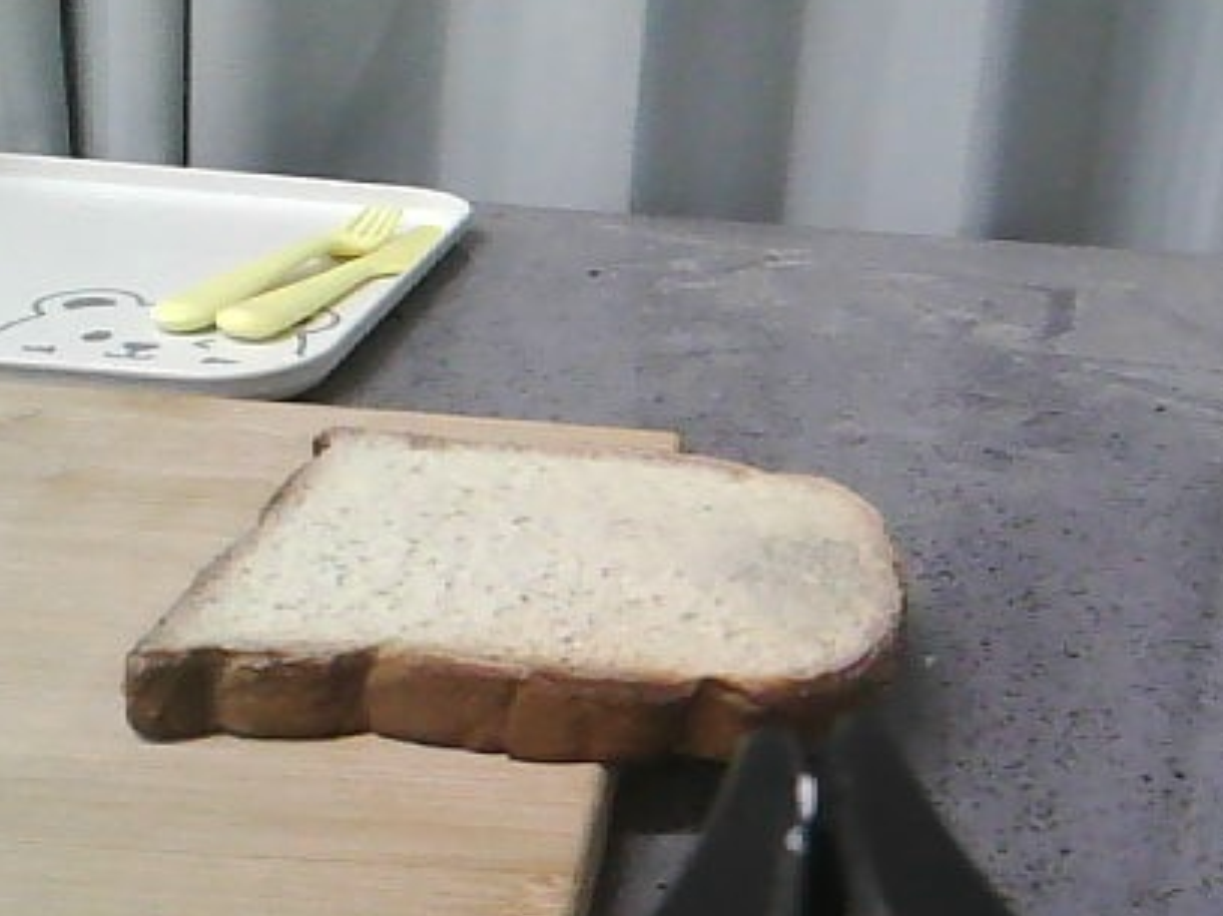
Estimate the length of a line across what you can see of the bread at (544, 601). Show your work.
Real span ~ 13.6 cm
Edges: (193, 582), (898, 621)
Span in pixels = sqrt((898 - 193)**2 + (621 - 582)**2) = 706 px
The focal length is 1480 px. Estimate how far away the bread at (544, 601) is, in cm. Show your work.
Depth = focal length * real span / span in pixels = 1480 * 13.6 / 706 = 28.5 cm
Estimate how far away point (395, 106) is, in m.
0.771
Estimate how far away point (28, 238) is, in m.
0.602
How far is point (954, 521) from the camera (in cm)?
42.0
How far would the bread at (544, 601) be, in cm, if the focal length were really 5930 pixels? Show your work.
Depth = focal length * real span / span in pixels = 5930 * 13.6 / 706 = 114.2 cm
